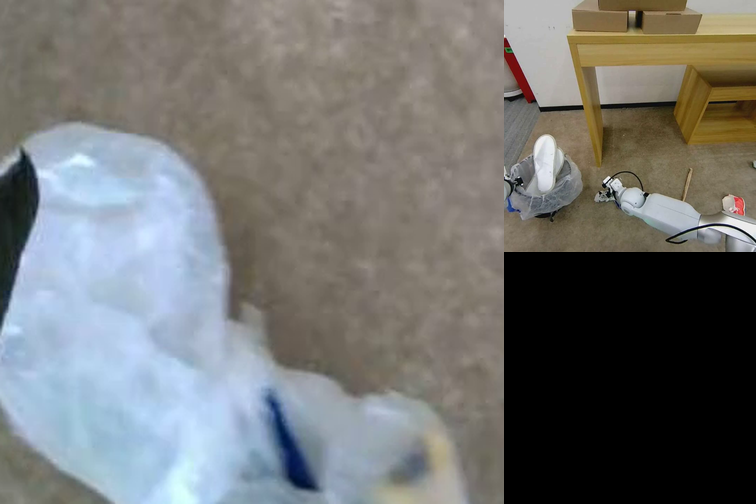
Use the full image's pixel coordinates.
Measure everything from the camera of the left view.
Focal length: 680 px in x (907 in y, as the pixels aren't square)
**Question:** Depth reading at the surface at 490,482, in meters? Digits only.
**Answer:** 0.218

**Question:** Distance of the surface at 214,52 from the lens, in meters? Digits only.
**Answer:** 0.243

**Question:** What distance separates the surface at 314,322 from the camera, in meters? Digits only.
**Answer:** 0.225

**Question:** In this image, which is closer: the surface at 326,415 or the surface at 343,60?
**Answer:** surface at 326,415

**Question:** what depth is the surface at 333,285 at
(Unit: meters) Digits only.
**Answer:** 0.229

